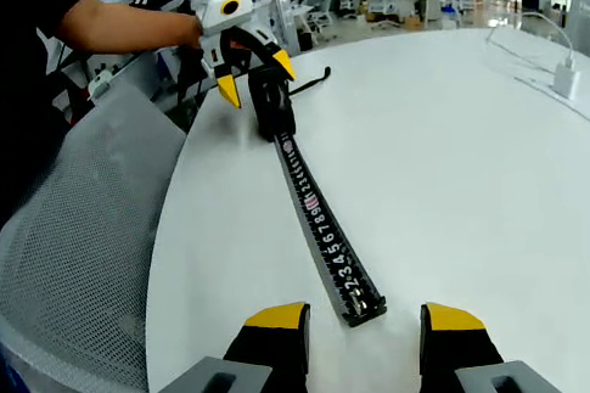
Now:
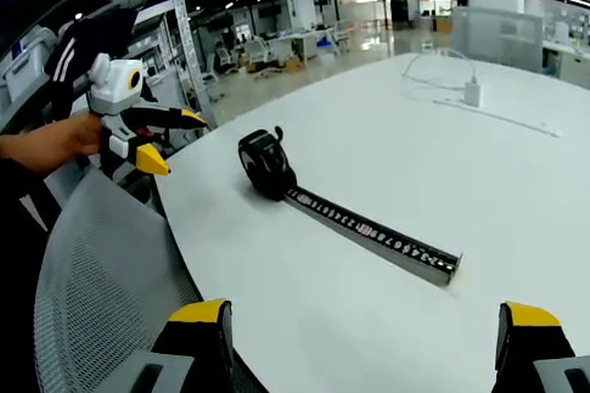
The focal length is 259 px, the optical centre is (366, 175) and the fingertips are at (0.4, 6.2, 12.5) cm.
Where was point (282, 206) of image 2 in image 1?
[269, 147]
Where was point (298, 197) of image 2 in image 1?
[284, 143]
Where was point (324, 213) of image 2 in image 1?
[292, 167]
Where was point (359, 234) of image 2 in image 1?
[302, 205]
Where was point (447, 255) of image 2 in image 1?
[371, 287]
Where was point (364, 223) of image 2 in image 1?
[315, 193]
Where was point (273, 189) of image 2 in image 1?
[266, 126]
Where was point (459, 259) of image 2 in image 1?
[384, 302]
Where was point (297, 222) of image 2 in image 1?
[267, 168]
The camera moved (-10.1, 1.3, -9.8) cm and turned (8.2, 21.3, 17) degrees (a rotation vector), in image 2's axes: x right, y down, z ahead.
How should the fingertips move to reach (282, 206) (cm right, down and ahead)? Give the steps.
Match in image 1: (269, 147)
Lens distortion: small
Without the rotation = (269, 147) rotated by (-8.2, -21.3, -17) degrees = (136, 236)
Parallax in x = 136 - 282 = -146 px
Pixels from centre = 136 - 366 = -230 px
Depth = (focal length · move right - pixels from centre · move ahead) / parallax = (259 · (-10.1) - (-230) · (-9.8)) / (-146) = (-2615.9 - 2254) / (-146) = -4869.9 / (-146) = 33.4 cm
Right of the camera ≈ -11.3 cm
Down from the camera ≈ 4.2 cm
Offset = (right, down, depth) - fingertips = (-11.3, 4.2, 33.4) - (0.4, 6.2, 12.5) = (-11.7, -2.0, 20.9) cm
Between the fingers? no
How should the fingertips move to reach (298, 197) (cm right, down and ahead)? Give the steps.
Match in image 1: (284, 143)
Lens distortion: small
Without the rotation = (284, 143) rotated by (-8.2, -21.3, -17) degrees = (157, 225)
Parallax in x = 157 - 298 = -141 px
Pixels from centre = 157 - 366 = -209 px
Depth = (focal length · move right - pixels from centre · move ahead) / parallax = (259 · (-10.1) - (-209) · (-9.8)) / (-141) = (-2615.9 - 2048.2) / (-141) = -4664.1 / (-141) = 33.1 cm
Right of the camera ≈ -8.9 cm
Down from the camera ≈ 2.9 cm
Offset = (right, down, depth) - fingertips = (-8.9, 2.9, 33.1) - (0.4, 6.2, 12.5) = (-9.3, -3.3, 20.6) cm
Between the fingers? no
